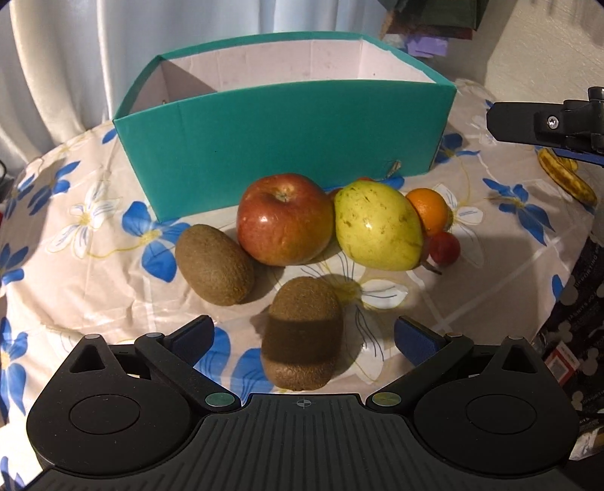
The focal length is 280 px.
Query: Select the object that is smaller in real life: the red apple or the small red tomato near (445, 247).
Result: The small red tomato.
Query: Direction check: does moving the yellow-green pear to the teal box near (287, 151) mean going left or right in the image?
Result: Left.
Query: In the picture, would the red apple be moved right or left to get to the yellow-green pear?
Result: Right.
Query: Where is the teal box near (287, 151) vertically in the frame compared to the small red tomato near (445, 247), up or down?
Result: Up.
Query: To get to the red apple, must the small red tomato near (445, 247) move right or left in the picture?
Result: Left.
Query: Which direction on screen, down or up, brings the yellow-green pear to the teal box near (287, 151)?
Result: Up.
